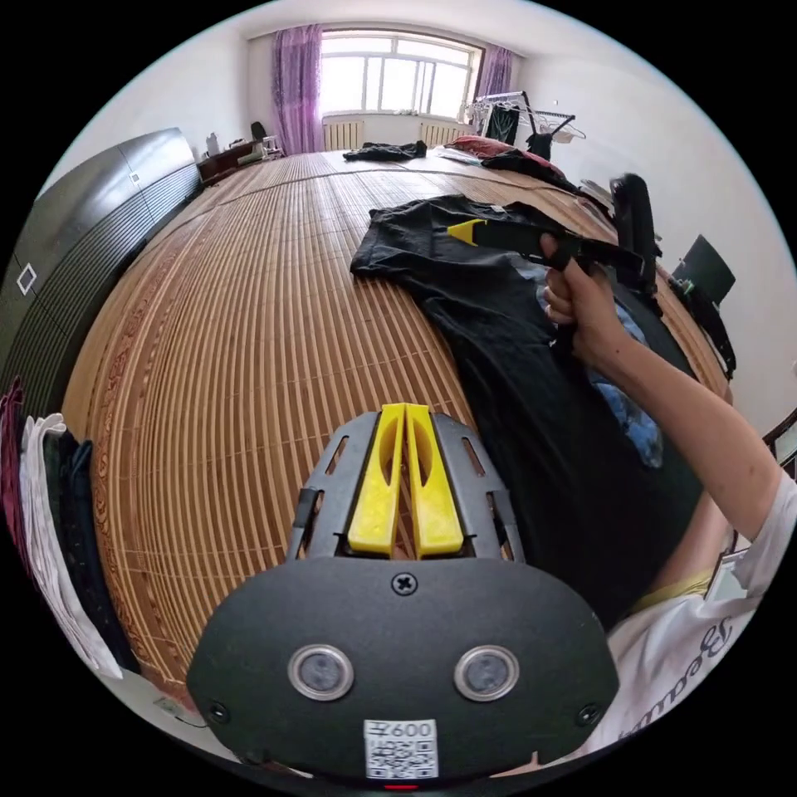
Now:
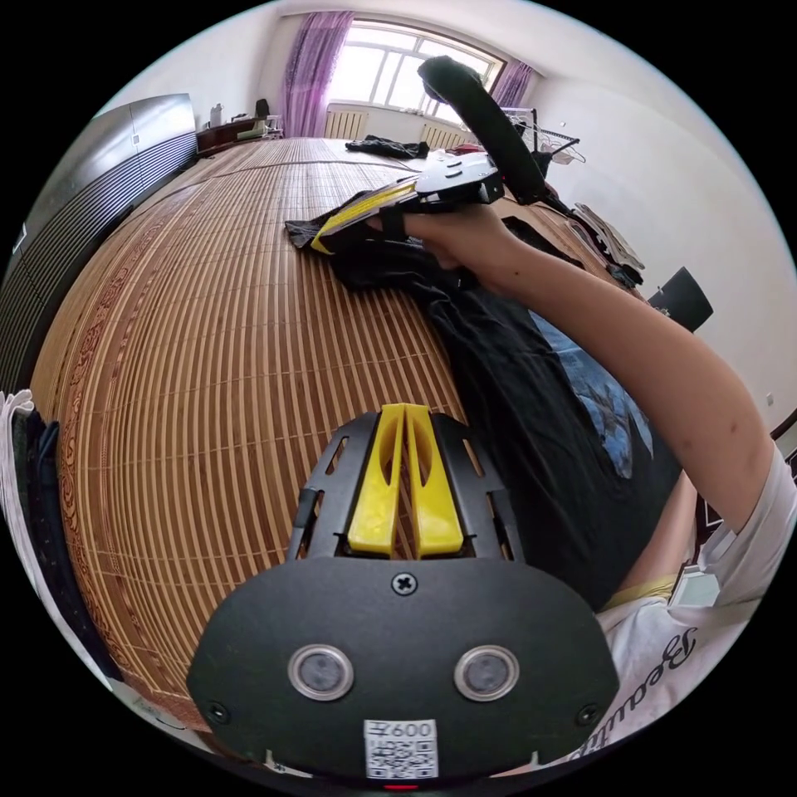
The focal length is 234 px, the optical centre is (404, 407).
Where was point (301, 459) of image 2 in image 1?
[306, 460]
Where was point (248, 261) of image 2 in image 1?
[255, 282]
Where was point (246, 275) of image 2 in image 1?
[253, 294]
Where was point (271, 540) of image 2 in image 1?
[277, 536]
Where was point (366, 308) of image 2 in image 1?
[367, 312]
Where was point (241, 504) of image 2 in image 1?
[252, 503]
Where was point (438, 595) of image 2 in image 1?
on the gripper
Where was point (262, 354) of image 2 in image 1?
[270, 365]
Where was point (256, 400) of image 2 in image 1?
[265, 408]
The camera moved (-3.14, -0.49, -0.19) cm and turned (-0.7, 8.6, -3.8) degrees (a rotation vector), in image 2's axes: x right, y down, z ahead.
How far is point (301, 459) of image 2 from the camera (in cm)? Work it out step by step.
Same point in image 1: (306, 460)
Lens distortion: small
Corrected for the turn = (306, 460) rotated by (0.7, -8.6, 3.8) degrees = (258, 453)
Parallax in x = 258 - 301 = -43 px
Pixels from centre = 258 - 404 = -146 px
Depth = (focal length × move right - pixels from centre × move ahead) / parallax = (234 × (-3.14) - (-146) × (-0.19)) / (-43) = (-734.76 - 27.74) / (-43) = -762.5 / (-43) = 17.7 cm
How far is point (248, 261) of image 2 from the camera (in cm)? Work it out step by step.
Same point in image 1: (255, 282)
Lens distortion: too large to triangulate
Depth by eye ≈ 23.1 cm
